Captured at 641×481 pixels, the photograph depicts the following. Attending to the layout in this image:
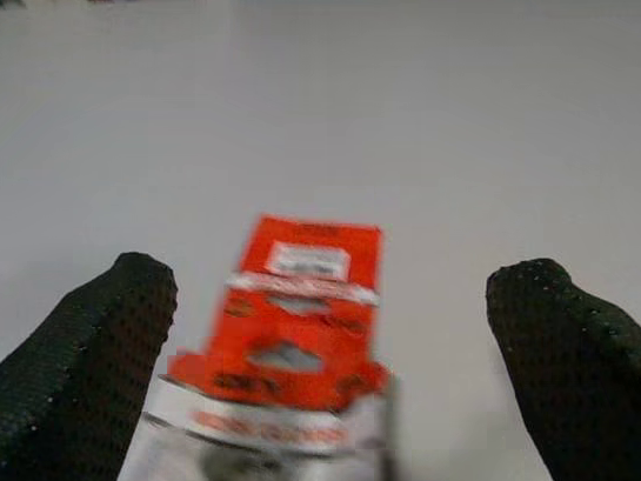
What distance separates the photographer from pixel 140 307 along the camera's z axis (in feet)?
0.26

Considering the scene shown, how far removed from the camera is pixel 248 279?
0.538ft

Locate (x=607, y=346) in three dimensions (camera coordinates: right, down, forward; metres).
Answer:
(0.040, 0.015, 0.069)

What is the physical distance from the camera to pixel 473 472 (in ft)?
0.36

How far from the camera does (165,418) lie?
11.7cm

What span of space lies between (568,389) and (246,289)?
0.10 m

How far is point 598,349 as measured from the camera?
6.9 cm

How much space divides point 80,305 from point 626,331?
0.08 meters

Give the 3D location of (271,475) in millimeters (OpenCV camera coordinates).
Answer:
(-11, 54, 109)

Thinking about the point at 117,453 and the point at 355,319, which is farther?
the point at 355,319

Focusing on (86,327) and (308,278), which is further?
(308,278)

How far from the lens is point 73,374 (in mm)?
60

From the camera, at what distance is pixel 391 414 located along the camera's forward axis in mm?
125

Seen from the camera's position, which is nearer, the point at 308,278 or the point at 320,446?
the point at 320,446

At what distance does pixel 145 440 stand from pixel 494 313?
0.281 ft

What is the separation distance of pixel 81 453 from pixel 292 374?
0.07 meters

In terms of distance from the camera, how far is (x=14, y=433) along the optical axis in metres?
0.05
